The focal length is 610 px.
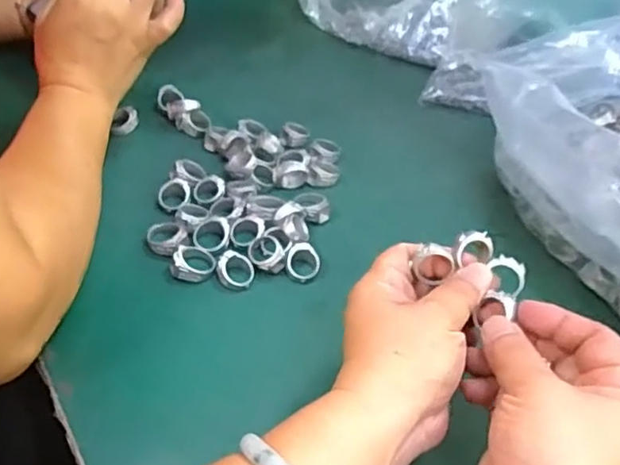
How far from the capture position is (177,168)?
1.548ft

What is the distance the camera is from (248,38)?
0.65 metres

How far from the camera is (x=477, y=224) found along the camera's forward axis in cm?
51.1

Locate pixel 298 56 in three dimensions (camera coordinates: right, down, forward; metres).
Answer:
(-0.015, -0.180, 0.647)

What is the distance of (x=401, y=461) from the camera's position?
286 mm

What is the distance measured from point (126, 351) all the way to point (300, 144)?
240 mm

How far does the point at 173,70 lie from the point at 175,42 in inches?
1.83

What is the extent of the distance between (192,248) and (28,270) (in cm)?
13.4

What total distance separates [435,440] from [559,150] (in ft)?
0.74

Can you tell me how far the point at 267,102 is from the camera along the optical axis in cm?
59.2

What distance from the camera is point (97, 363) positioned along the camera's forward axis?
0.36 metres

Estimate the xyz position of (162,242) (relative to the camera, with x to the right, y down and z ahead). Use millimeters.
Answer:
(-104, 7, 421)

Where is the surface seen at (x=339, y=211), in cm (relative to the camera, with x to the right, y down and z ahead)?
(2.2, -1.6, 50.4)

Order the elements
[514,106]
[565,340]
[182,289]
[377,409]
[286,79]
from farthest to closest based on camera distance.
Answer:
[286,79] → [514,106] → [182,289] → [565,340] → [377,409]

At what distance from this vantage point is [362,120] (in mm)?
603

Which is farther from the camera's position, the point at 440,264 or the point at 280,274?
the point at 280,274

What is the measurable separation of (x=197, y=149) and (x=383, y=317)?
274mm

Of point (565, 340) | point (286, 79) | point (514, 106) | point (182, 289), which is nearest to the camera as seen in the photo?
point (565, 340)

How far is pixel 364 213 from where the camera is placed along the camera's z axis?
1.672ft

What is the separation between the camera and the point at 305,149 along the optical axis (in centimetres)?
52.0

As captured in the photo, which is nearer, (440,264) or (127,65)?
(440,264)

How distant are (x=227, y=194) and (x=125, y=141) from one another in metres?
0.12

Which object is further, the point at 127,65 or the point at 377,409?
the point at 127,65
